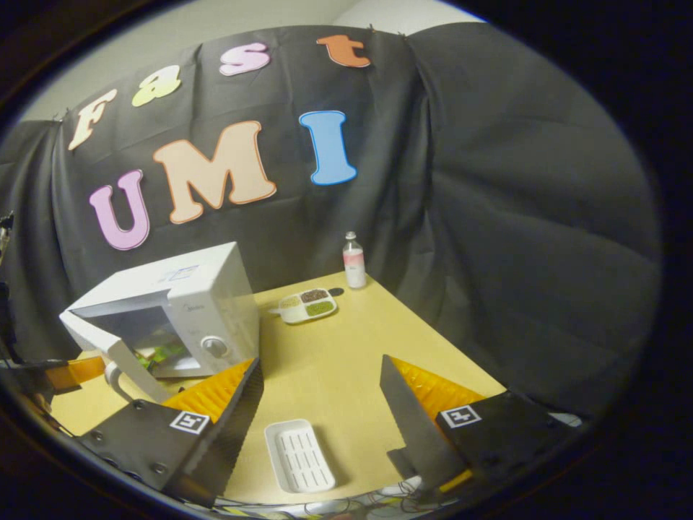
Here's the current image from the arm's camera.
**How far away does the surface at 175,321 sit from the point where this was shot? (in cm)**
31.0 centimetres

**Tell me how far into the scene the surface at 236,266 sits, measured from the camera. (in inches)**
19.3 inches

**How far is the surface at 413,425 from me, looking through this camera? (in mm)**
75 millimetres

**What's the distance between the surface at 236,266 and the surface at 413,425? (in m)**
0.508 metres

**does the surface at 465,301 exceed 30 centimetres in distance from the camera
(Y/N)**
Y

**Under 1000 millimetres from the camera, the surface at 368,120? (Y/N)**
Y

